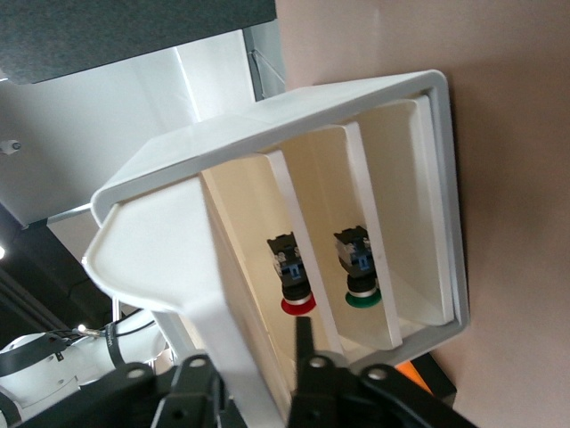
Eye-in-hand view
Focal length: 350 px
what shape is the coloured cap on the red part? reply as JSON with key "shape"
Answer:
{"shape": "round"}
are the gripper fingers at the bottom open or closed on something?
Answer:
They're open, with nothing held between them.
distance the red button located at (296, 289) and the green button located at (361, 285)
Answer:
67 millimeters.
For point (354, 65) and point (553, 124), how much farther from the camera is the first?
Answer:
211 millimeters.
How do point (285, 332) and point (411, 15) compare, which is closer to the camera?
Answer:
Point (411, 15).
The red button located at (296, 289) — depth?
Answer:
342 millimeters.
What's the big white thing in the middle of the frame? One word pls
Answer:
Bin
